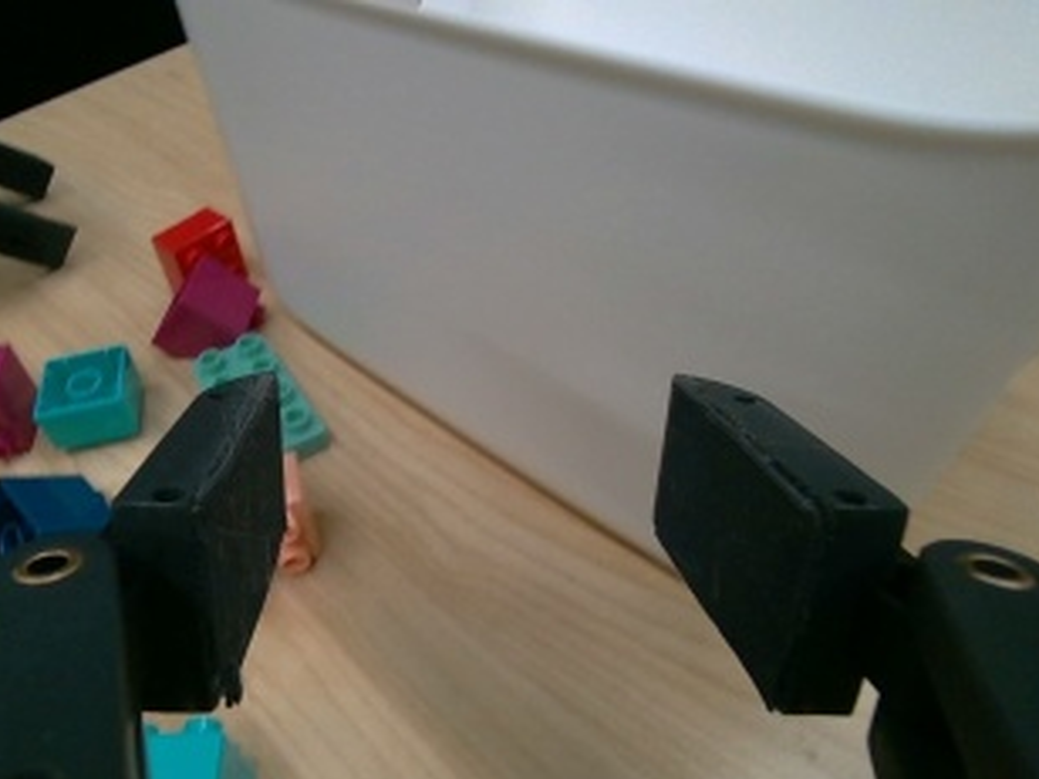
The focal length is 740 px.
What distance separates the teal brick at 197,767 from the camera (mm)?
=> 167
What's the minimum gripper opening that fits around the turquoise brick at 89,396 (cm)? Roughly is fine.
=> 4
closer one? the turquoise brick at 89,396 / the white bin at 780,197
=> white bin
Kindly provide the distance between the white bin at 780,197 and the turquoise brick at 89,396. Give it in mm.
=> 236
